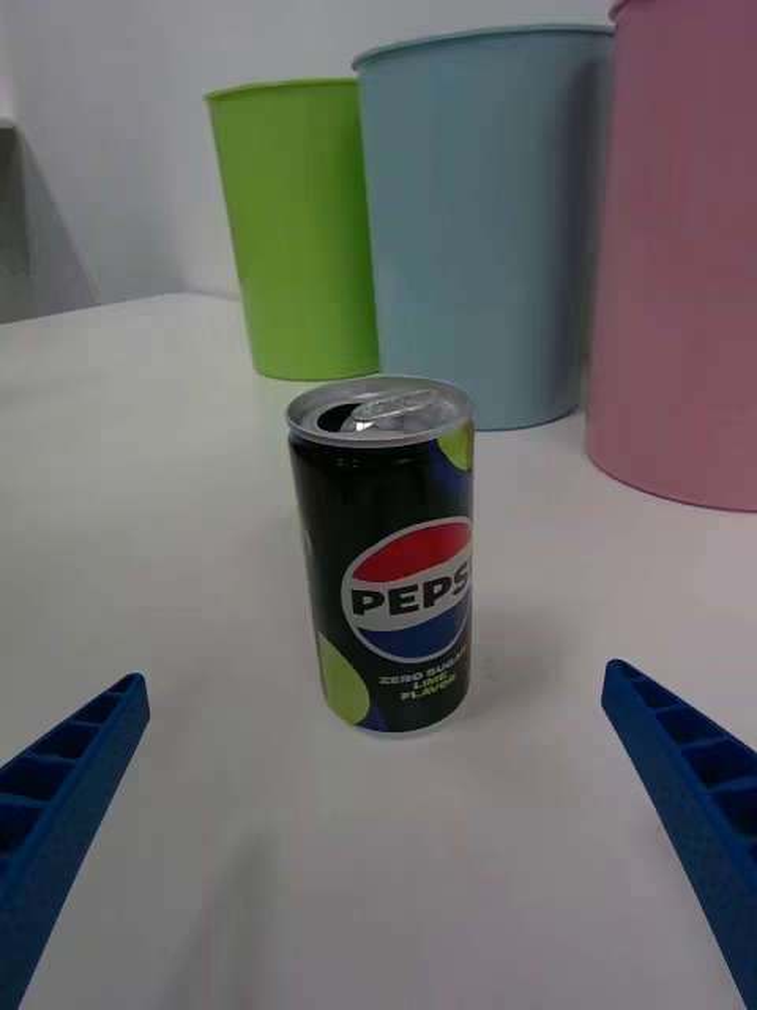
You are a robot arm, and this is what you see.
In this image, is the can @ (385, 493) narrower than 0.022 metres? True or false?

False.

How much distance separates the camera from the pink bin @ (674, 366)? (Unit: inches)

11.6

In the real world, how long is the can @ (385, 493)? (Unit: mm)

111

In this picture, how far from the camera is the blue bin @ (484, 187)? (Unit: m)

0.351

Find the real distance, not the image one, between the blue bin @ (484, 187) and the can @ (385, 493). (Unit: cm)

27.2

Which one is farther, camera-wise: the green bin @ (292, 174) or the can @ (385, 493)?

green bin

